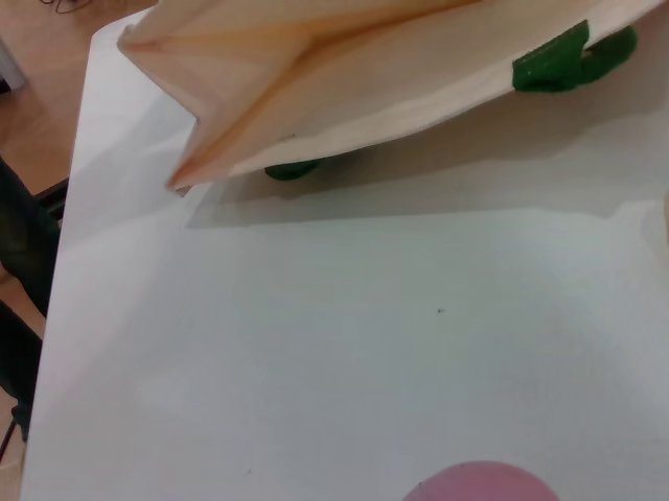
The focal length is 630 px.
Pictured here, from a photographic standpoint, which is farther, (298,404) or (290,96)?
(290,96)

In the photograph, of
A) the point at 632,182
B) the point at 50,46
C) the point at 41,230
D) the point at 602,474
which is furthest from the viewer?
the point at 50,46

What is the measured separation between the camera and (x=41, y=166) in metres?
2.019

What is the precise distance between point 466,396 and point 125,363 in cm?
17.5

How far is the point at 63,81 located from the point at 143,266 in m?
2.404

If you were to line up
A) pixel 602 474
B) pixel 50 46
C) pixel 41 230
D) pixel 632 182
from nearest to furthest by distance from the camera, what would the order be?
pixel 602 474 → pixel 632 182 → pixel 41 230 → pixel 50 46

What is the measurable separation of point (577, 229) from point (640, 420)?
0.105 m

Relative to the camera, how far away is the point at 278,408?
0.277m

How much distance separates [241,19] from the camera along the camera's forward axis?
37.0 cm

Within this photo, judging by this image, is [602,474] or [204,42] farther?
[204,42]

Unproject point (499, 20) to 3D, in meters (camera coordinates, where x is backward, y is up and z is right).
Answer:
(-0.389, 0.141, 0.096)

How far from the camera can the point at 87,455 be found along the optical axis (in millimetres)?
288

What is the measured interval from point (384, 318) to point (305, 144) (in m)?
0.110

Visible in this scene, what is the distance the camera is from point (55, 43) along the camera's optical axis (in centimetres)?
283.7

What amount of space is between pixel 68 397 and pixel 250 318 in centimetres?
9.8

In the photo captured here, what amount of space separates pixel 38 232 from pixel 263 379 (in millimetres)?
937

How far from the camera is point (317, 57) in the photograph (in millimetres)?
414

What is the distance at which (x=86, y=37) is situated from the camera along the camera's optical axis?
9.134ft

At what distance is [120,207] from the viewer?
17.37 inches

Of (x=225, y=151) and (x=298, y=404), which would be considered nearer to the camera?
(x=298, y=404)

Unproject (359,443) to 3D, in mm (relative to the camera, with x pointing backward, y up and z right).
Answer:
(-254, -77, 7)

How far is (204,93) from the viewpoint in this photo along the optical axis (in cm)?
37.4

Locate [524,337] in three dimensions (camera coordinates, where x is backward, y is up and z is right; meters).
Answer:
(-0.269, -0.036, 0.077)
